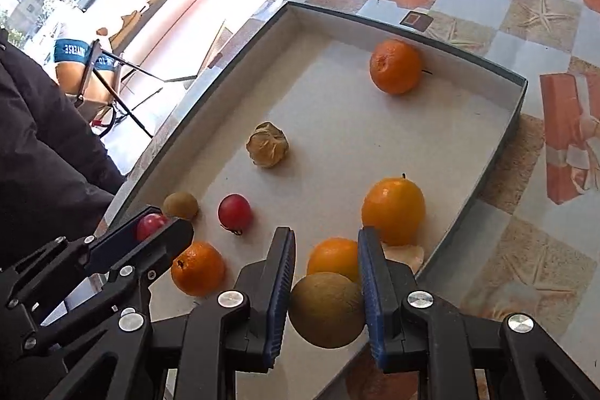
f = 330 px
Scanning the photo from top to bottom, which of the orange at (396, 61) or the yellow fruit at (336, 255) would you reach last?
the yellow fruit
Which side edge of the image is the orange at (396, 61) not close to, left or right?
left
